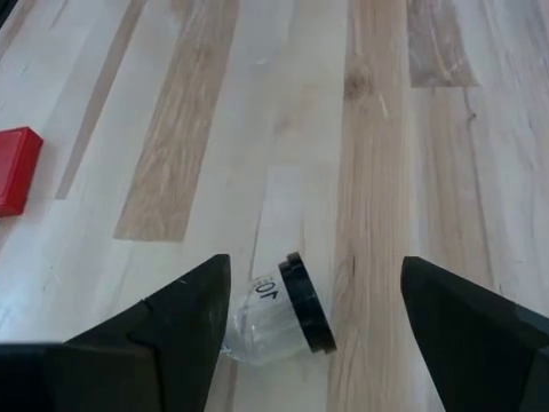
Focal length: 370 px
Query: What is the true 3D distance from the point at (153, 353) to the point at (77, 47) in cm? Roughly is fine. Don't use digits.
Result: thirty-four centimetres
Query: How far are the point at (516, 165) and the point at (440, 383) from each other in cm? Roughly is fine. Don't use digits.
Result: seventeen centimetres
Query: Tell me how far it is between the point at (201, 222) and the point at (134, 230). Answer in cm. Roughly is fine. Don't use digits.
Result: four centimetres
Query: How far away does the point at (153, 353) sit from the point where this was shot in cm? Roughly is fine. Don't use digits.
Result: six centimetres
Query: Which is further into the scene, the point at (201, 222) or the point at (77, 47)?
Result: the point at (77, 47)
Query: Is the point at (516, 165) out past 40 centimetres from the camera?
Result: no
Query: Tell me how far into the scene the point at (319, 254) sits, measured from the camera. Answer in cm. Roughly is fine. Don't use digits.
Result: twenty centimetres
